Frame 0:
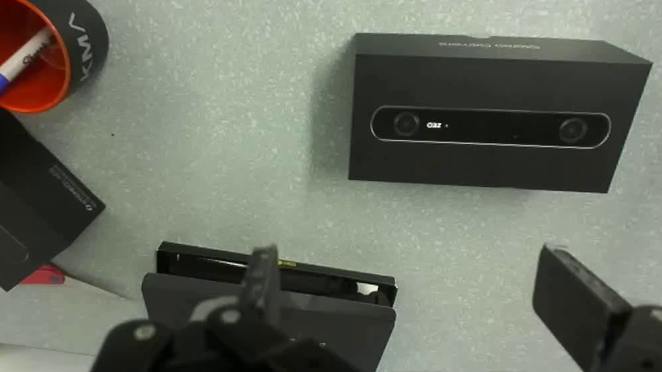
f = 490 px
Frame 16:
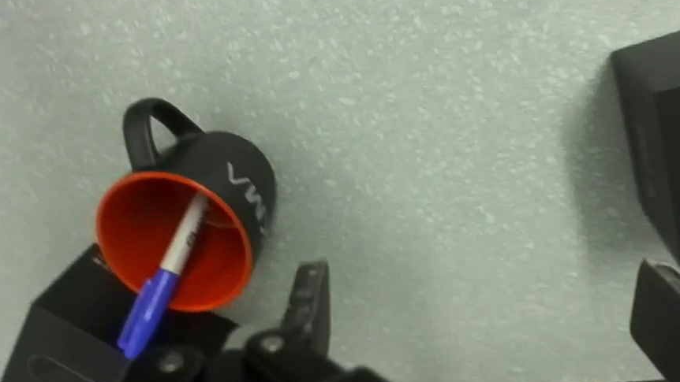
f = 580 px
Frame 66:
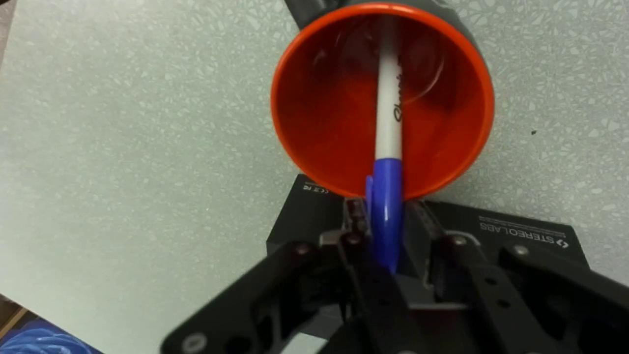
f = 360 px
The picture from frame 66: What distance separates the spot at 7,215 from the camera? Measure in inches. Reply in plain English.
17.6 inches or so.
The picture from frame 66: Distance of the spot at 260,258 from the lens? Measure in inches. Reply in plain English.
14.7 inches.
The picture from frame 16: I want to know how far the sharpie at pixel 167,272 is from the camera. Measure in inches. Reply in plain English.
13.2 inches or so.
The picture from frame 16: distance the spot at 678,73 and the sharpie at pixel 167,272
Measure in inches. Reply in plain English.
They're about 11.1 inches apart.
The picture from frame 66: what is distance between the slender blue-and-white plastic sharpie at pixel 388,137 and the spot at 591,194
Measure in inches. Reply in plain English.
About 6.4 inches apart.
